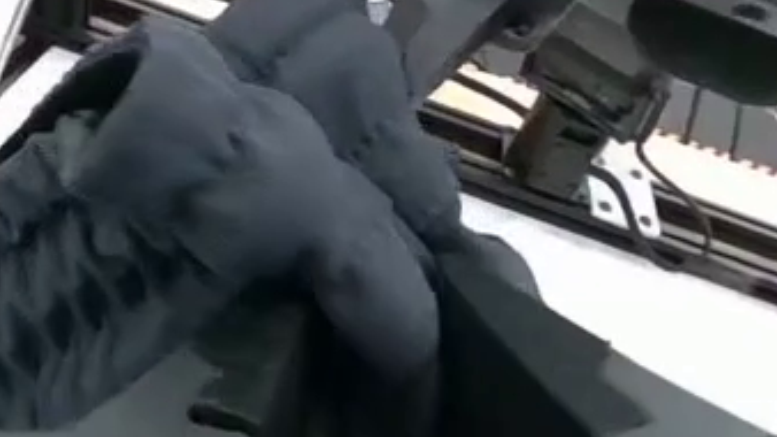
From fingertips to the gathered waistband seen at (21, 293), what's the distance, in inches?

Around 1.9 inches to the gathered waistband seen at (21, 293).

